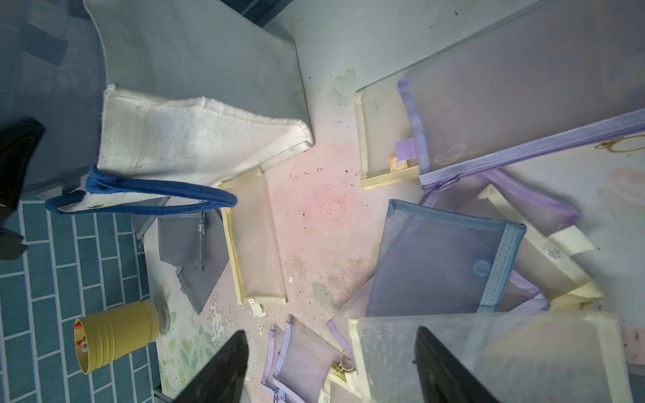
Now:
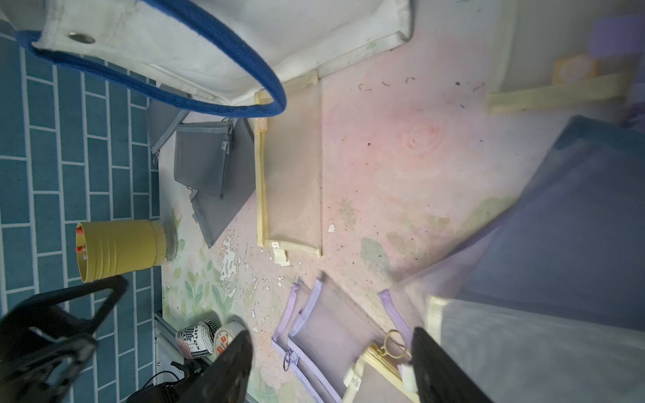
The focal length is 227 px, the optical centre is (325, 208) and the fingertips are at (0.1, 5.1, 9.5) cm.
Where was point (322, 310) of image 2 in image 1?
[295, 346]
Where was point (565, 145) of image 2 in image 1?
[391, 214]
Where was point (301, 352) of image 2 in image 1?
[285, 387]
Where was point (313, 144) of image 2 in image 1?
[266, 218]
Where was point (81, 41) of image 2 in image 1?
[95, 207]
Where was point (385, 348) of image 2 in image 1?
[342, 364]
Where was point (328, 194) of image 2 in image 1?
[284, 254]
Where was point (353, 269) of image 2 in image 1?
[311, 308]
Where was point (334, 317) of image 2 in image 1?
[304, 350]
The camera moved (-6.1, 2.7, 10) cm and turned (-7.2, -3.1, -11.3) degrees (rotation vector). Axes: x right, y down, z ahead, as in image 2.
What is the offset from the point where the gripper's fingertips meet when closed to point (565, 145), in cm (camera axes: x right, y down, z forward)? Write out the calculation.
Same point in image 1: (391, 214)
Lens distortion: small
Without the rotation = (391, 214) rotated by (7.2, 3.1, 11.3) degrees = (405, 200)
Shift in x = 405 - 565 = -160 px
Pixels from centre = 405 - 325 = 80 px
Depth = (focal length * move right - pixels from centre * move ahead) / shift = (227 * (-6.1) - 80 * 10) / (-160) = (-1384.7 - 800) / (-160) = -2184.7 / (-160) = 13.7 cm
Right of the camera ~ 14.5 cm
Down from the camera ~ -3.6 cm
Offset = (right, down, depth) - fingertips = (14.5, -3.6, 13.7) - (0.1, 5.1, 9.5) = (14.4, -8.7, 4.2) cm
Between the fingers? no
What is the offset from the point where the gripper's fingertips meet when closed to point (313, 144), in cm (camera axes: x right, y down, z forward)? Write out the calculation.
Same point in image 1: (266, 218)
Lens distortion: small, but non-square pixels can throw off triangulation
Depth ~ 30.3 cm
Right of the camera ~ -1.6 cm
Down from the camera ~ -7.9 cm
Offset = (right, down, depth) - fingertips = (-1.6, -7.9, 30.3) - (0.1, 5.1, 9.5) = (-1.7, -13.0, 20.8) cm
Between the fingers? no
